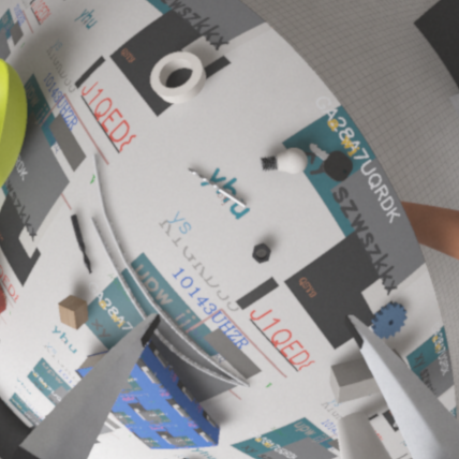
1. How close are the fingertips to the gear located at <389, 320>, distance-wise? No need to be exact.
20 centimeters
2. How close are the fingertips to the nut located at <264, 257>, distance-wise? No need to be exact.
10 centimeters
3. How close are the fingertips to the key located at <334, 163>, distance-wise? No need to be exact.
16 centimeters
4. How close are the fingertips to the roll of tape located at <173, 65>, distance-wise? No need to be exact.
23 centimeters
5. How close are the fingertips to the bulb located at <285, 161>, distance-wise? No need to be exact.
13 centimeters
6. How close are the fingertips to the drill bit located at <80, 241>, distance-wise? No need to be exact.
22 centimeters
